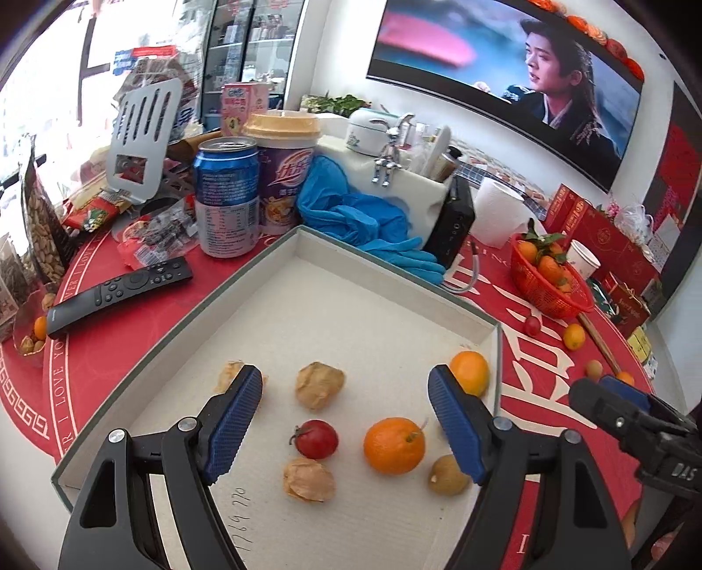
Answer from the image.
depth of the spot at pixel 322,105
A rough figure will do.
Answer:
149 cm
What distance separates the spot at pixel 466,283 from the camera? A rough figure will do.
Answer:
30 cm
Is the spot at pixel 370,527 in excess of 6.5 cm from the lens? Reply YES or NO.
Answer:
YES
How far does the spot at pixel 126,201 lie from the point of view of this shot? A rough figure will do.
Answer:
25 cm
